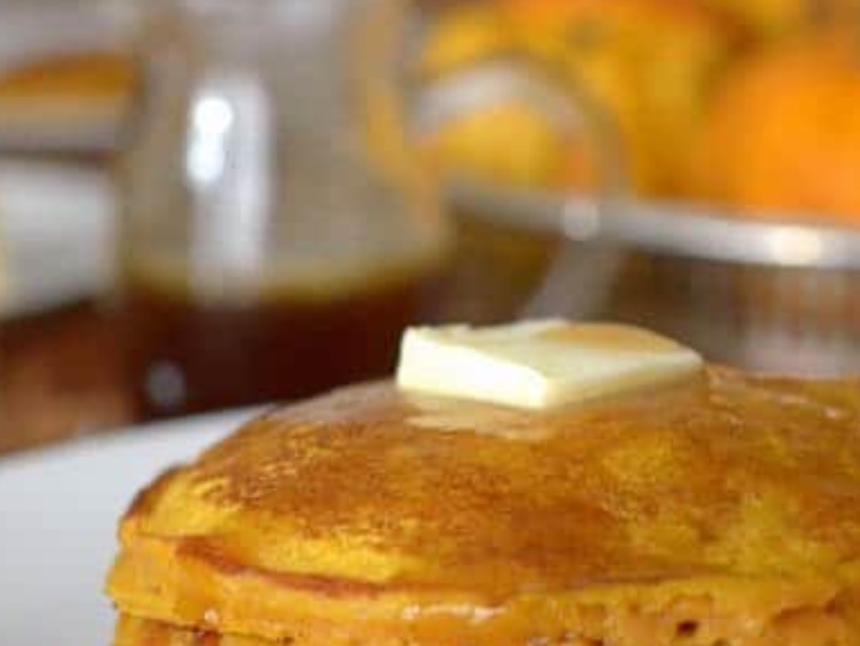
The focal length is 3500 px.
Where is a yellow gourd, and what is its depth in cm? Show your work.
Position in the image: (599, 59)
Edge pixels: (426, 70), (728, 55)
Span in the image = √((728 - 426)² + (70 - 55)²) = 302 px
True span ≈ 6.9 cm
Distance from the camera = focal length × true span / span in the image = 3500 × 6.9 / 302 = 80.0 cm
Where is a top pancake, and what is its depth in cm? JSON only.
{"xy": [581, 523], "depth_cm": 43.0}
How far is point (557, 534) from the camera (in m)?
0.43
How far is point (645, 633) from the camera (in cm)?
42.0
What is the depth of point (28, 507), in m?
0.54
